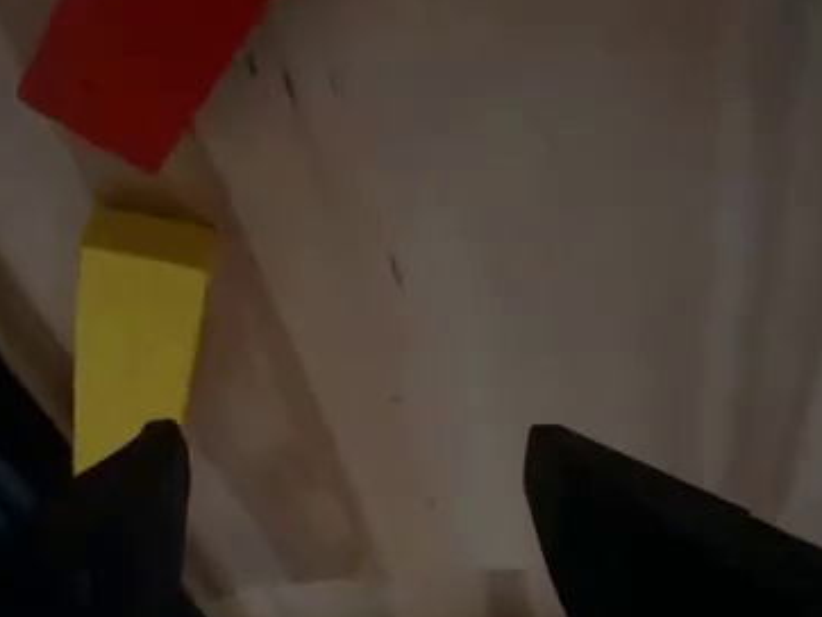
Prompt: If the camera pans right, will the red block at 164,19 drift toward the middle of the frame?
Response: No

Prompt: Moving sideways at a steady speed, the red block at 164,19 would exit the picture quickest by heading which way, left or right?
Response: Left

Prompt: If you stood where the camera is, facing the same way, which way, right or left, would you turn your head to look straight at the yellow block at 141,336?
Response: Left

